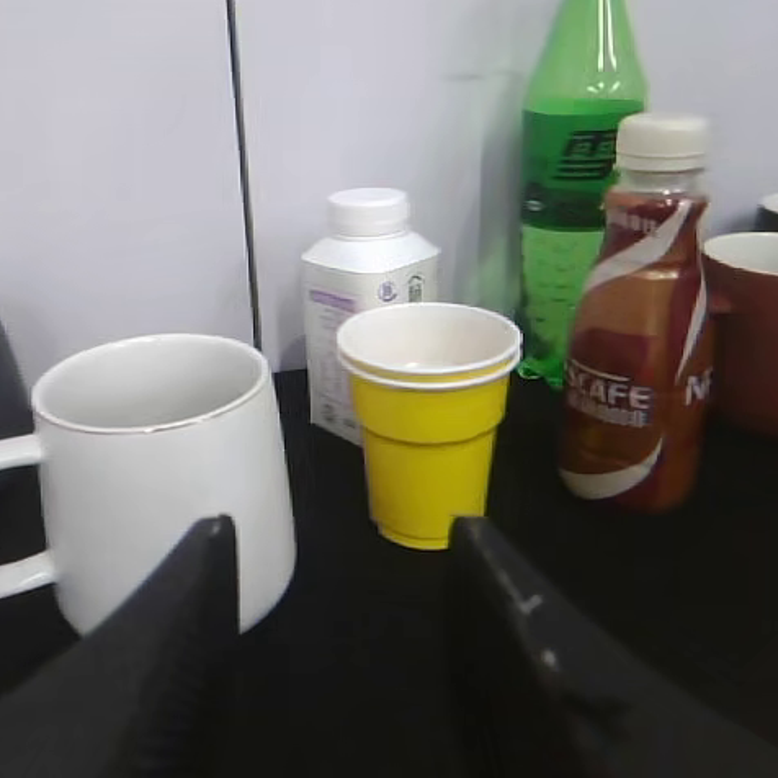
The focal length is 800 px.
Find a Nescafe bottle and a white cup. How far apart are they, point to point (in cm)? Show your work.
Nescafe bottle: at (641, 340), depth ≈ 30.6 cm
White cup: at (159, 438), depth ≈ 24.3 cm
Gap in the image plane ≈ 17.3 cm
Depth gap = 30.6 - 24.3 = 6.3 cm
Straight-line distance = sqrt(gap in the image plane^2 + depth gap^2) = sqrt(17.3^2 + 6.3^2) = 18.4 cm
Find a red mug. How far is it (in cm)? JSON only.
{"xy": [775, 283], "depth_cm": 36.6}
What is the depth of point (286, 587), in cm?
29.3
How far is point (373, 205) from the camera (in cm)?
36.5
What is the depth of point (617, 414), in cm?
31.6
